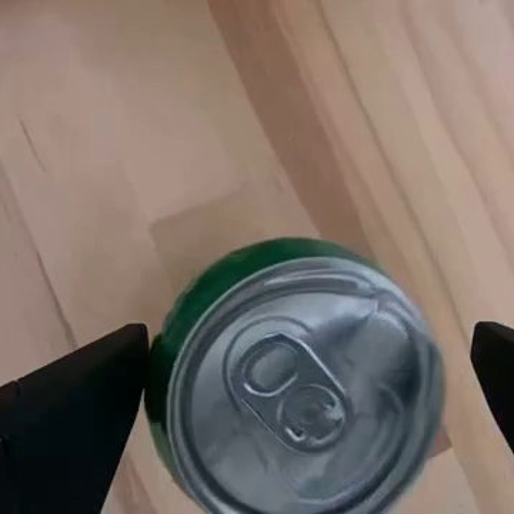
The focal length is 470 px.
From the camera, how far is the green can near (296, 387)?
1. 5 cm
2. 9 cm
2
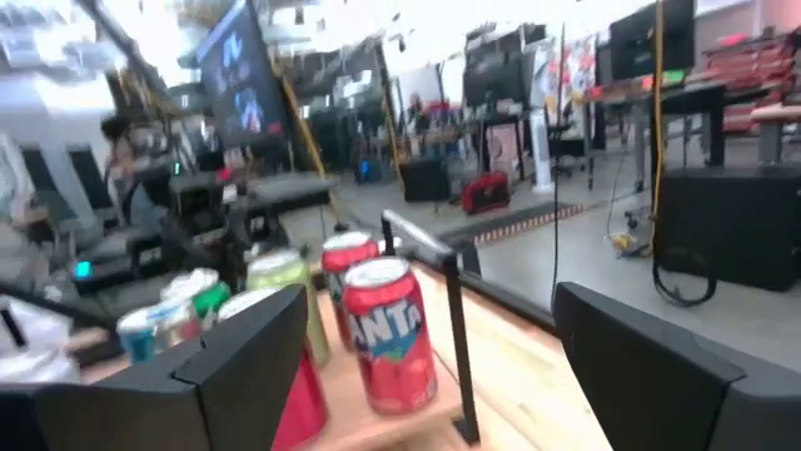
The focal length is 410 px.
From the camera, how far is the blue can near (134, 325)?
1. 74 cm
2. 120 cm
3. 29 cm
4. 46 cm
3
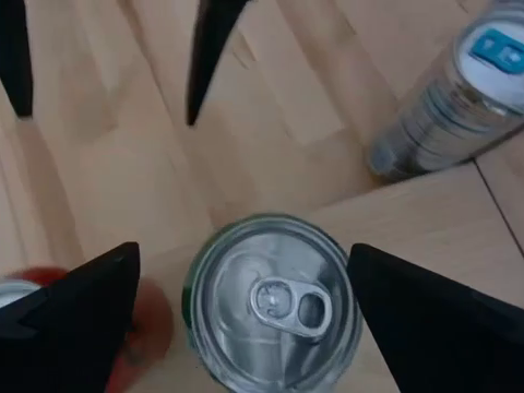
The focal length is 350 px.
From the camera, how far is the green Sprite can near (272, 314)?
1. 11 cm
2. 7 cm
1
